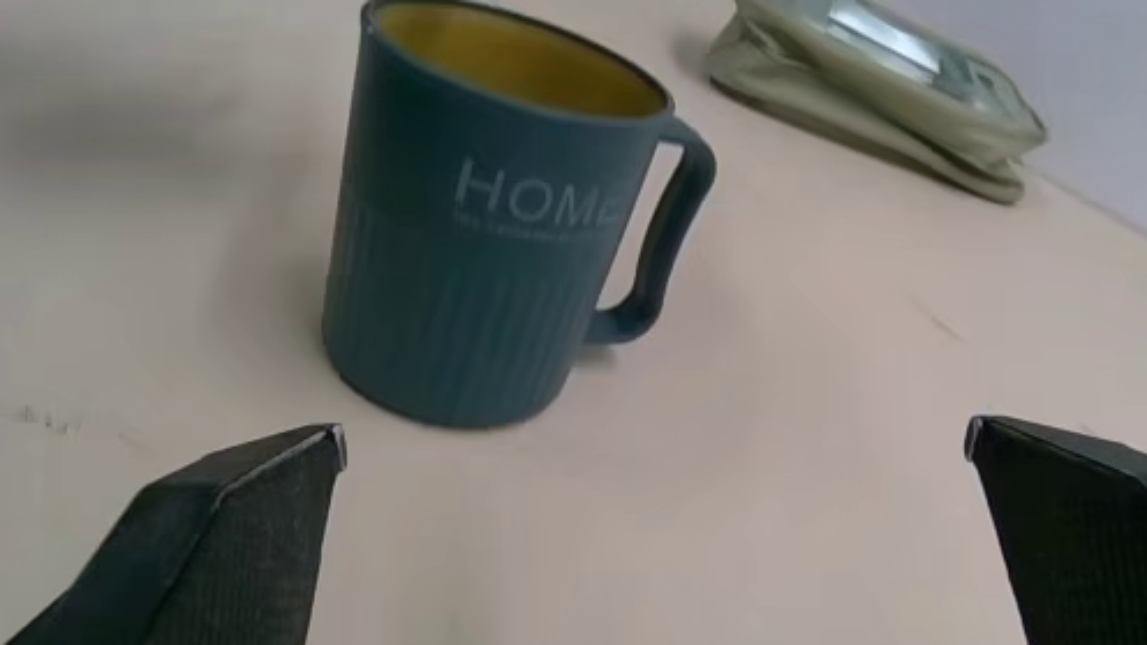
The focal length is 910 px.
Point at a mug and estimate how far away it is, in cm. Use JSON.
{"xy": [502, 213], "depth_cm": 21.0}
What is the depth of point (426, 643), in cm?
19.3
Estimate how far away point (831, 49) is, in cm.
59.8
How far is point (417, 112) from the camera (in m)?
0.201
